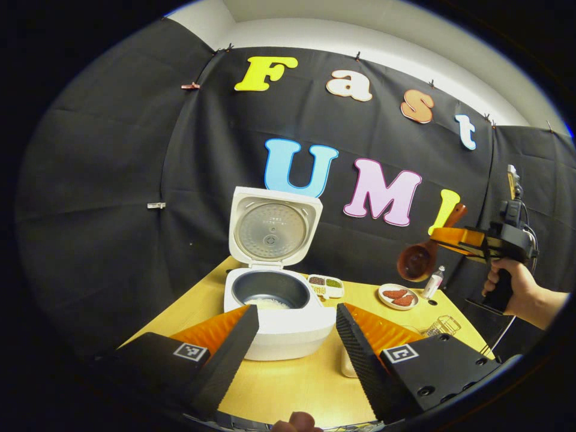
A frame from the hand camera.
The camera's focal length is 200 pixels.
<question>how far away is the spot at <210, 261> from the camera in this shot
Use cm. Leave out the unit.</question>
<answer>94.9</answer>
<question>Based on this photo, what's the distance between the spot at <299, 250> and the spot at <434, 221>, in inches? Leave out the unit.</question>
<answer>30.4</answer>
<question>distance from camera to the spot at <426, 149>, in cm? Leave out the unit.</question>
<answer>72.5</answer>
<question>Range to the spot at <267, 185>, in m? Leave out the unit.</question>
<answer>0.852</answer>
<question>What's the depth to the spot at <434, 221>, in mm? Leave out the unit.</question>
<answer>796</answer>
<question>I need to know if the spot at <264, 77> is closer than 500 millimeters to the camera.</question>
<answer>no</answer>
